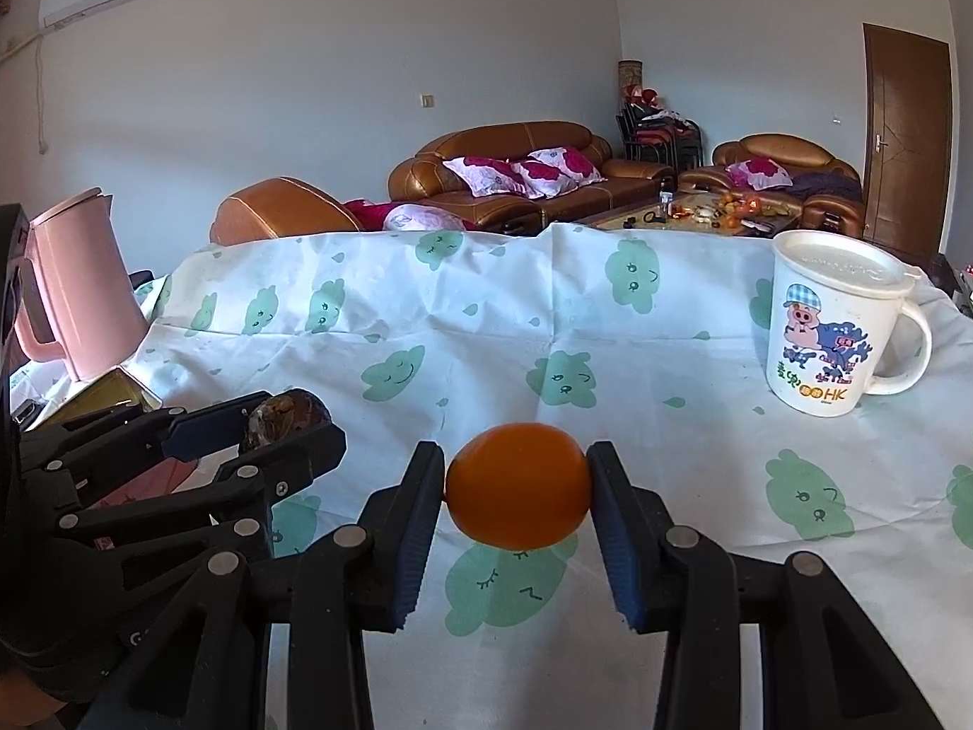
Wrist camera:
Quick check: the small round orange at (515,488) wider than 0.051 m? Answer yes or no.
No.

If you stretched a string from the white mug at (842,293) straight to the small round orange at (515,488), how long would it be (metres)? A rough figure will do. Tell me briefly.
The distance is about 0.20 m.

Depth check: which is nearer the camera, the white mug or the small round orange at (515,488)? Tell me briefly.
The small round orange is nearer the lens.

